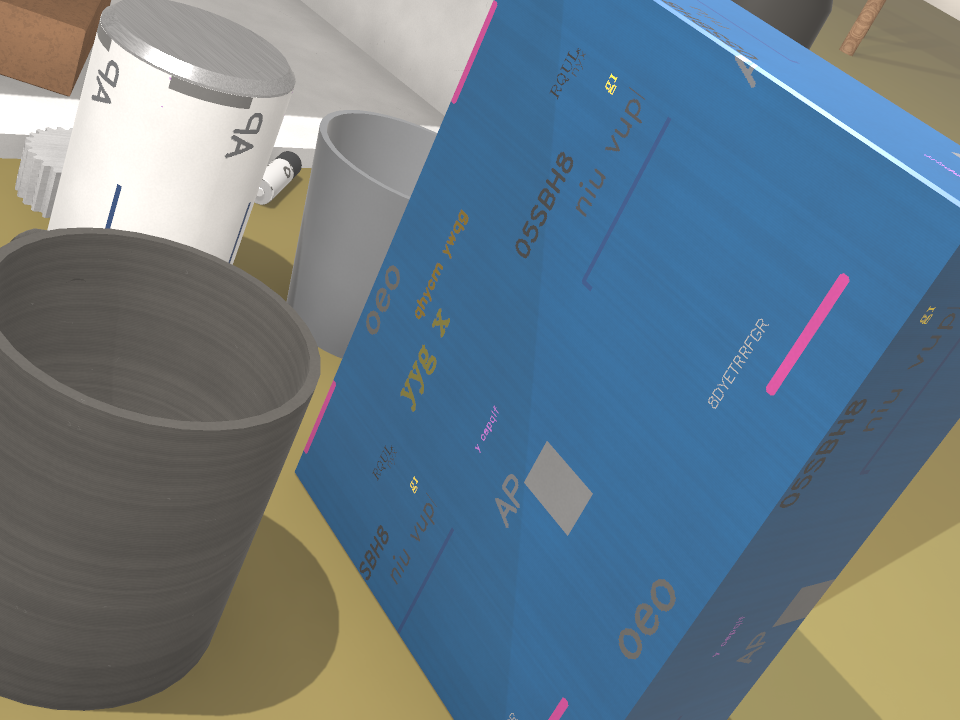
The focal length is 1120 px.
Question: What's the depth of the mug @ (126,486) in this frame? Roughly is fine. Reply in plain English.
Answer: Approximately 253 millimeters.

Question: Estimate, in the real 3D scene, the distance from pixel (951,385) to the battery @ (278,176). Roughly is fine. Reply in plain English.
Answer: Straight line: 398 millimeters.

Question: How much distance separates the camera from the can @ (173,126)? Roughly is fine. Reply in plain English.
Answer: Depth: 399 millimeters.

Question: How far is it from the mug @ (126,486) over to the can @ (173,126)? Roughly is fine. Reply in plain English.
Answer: 187 millimeters or so.

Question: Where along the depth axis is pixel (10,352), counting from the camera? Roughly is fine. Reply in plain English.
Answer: I'd say 245 millimeters.

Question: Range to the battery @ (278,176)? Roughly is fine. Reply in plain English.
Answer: About 583 millimeters.

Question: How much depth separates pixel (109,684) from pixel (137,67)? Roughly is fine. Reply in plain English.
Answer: Depth difference is 101 millimeters.

